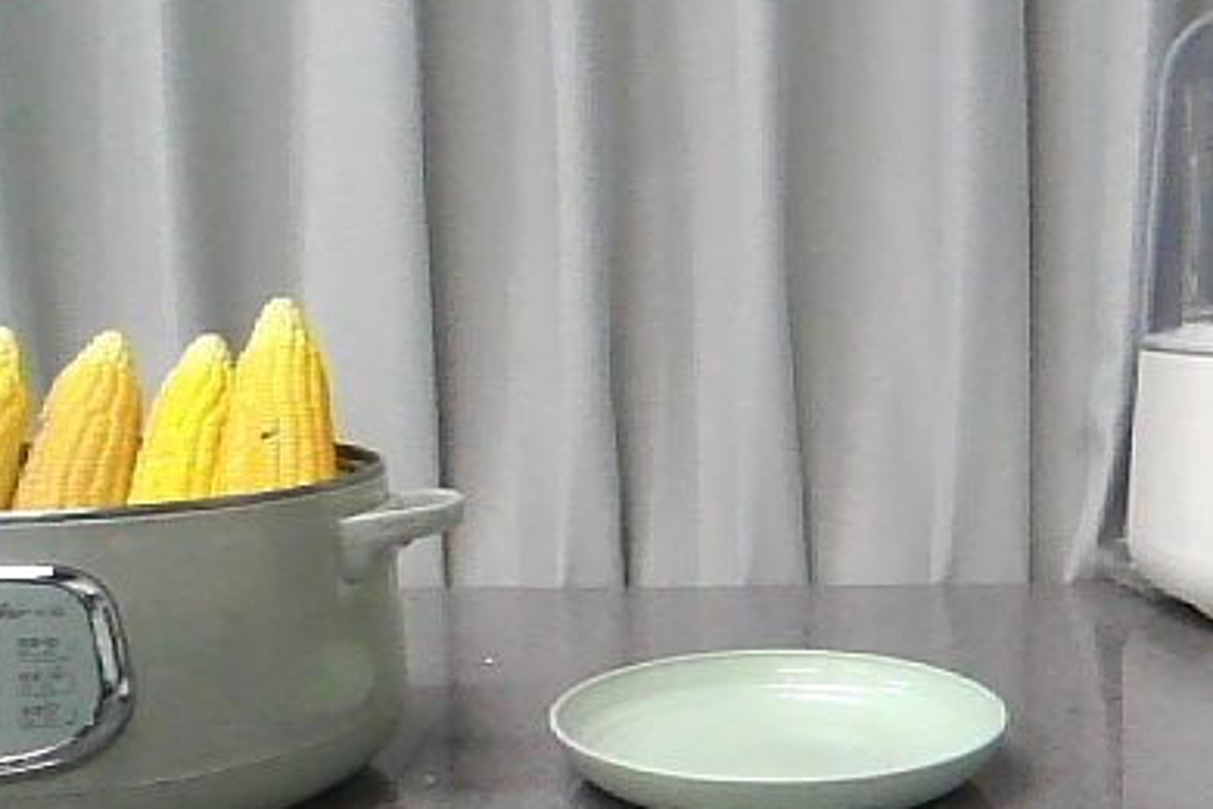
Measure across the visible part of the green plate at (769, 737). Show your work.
Actual size: about 18.0 cm
Edge pixels: (558, 737), (999, 737)
Size in the image = 999 - 558 = 441 px
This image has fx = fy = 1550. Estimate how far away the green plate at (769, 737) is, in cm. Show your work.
Depth = focal length * actual size / size in the image = 1550 * 18.0 / 441 = 63.3 cm
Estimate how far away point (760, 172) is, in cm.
97.3
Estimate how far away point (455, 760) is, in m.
0.68
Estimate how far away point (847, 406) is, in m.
1.02
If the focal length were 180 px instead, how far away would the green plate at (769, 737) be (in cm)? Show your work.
Depth = focal length * actual size / size in the image = 180 * 18.0 / 441 = 7.3 cm
